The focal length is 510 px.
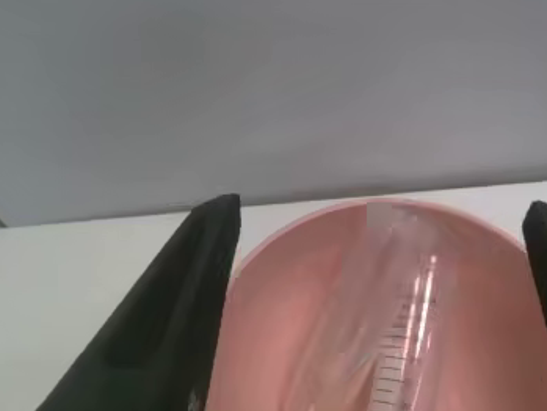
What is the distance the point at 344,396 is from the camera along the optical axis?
0.749 ft

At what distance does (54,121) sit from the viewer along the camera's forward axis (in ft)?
0.86

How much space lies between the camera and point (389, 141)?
281mm

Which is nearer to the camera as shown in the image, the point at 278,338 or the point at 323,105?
the point at 278,338

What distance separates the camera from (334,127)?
271 millimetres

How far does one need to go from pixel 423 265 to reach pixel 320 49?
10.8 cm

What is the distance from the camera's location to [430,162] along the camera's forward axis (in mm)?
296

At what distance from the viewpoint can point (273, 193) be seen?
31.0cm

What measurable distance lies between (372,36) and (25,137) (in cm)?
17.6

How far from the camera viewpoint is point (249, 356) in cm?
20.9

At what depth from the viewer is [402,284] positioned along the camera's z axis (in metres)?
0.23

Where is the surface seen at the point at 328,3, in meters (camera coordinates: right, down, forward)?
(0.023, -0.083, 0.215)

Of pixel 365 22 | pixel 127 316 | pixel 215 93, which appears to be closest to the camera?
pixel 127 316

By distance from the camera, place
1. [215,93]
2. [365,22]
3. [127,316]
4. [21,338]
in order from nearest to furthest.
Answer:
[127,316] < [365,22] < [215,93] < [21,338]

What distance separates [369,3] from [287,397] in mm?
173

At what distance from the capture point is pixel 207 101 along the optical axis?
255 millimetres

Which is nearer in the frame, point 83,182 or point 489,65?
point 489,65

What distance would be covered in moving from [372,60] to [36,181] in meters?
0.19

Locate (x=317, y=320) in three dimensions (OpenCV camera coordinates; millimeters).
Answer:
(21, 54, 236)

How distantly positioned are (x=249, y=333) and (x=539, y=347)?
0.12 metres

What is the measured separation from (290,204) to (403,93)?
9.6cm

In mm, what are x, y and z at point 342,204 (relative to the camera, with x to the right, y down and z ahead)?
(30, 0, 219)

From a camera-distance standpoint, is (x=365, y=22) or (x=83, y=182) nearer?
(x=365, y=22)
